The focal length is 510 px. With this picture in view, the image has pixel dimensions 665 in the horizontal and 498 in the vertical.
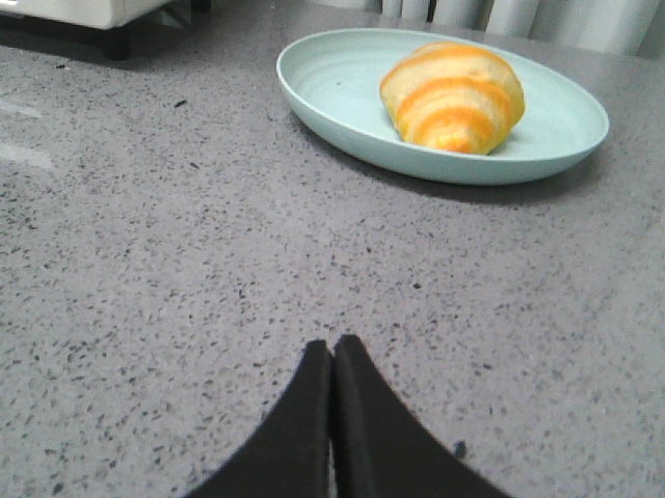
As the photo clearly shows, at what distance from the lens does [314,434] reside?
0.076m

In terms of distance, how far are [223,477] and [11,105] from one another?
0.292 m

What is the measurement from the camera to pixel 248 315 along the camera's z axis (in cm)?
18.2

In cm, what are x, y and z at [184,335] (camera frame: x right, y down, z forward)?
(-5.1, 3.3, 17.1)

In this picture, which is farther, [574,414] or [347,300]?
[347,300]

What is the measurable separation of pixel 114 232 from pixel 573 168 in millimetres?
258

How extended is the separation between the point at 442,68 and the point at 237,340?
0.195m

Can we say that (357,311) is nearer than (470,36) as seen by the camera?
Yes

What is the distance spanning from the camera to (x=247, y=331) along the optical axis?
0.176 meters

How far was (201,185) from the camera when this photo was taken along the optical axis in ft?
0.804

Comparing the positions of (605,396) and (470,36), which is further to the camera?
(470,36)

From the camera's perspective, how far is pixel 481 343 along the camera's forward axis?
0.186 metres

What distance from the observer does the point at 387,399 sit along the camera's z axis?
86 millimetres

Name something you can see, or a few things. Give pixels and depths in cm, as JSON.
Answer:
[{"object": "golden-orange striped bread", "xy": [453, 98], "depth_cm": 27.1}, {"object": "pale green plate", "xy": [333, 89], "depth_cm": 35.3}]

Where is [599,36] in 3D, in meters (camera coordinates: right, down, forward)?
(0.286, -0.220, 0.559)

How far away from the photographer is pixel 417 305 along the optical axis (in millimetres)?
198

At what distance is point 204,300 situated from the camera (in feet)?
0.607

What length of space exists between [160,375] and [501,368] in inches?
4.46
